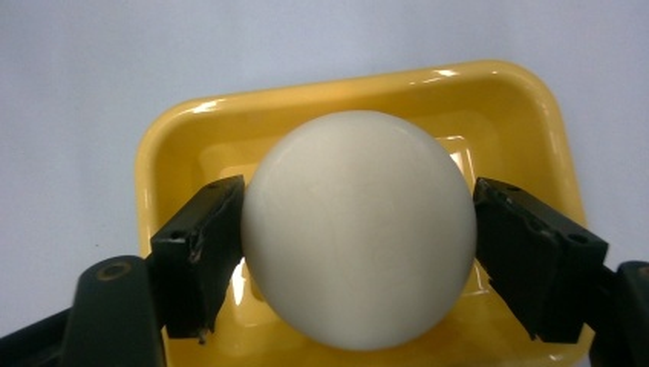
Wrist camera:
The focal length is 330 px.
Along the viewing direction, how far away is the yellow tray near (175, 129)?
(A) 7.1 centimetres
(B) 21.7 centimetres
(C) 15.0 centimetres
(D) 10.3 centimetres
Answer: (D) 10.3 centimetres
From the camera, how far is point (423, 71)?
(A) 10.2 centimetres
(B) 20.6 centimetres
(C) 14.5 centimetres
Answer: (A) 10.2 centimetres
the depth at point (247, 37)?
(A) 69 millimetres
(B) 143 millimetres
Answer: (B) 143 millimetres
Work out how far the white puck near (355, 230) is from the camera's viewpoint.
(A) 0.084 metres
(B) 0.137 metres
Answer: (A) 0.084 metres
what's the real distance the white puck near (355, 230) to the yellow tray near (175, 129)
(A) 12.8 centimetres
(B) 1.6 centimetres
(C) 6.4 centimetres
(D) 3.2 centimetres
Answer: (C) 6.4 centimetres
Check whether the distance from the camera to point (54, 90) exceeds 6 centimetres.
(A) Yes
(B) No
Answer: (A) Yes
